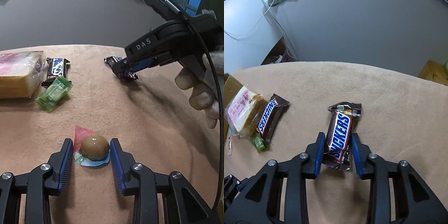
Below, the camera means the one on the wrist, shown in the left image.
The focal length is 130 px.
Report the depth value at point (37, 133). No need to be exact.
I'd estimate 12 cm.
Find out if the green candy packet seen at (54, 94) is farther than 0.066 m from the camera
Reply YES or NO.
YES
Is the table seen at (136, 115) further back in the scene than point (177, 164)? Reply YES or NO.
YES
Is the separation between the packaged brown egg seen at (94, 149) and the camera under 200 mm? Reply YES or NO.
YES
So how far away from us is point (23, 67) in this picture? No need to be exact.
Depth: 12 cm.
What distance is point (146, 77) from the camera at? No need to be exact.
Close to 26 cm.
